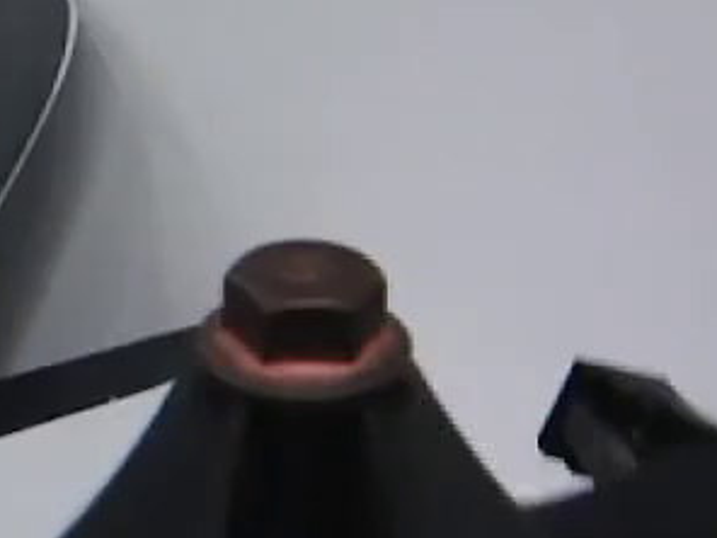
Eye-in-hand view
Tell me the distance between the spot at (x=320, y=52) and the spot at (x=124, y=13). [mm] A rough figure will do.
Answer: 195 mm
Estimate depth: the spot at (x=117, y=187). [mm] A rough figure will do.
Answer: 999 mm
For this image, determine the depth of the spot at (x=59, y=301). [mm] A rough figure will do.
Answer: 1057 mm
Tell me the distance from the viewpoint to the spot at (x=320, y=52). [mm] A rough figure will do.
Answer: 874 mm
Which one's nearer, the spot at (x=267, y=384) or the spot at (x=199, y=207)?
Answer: the spot at (x=267, y=384)
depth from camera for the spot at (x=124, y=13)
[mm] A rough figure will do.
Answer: 963 mm
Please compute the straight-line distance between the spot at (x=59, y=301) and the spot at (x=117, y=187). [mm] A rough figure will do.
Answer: 129 mm
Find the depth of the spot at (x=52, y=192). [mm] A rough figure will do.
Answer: 1042 mm
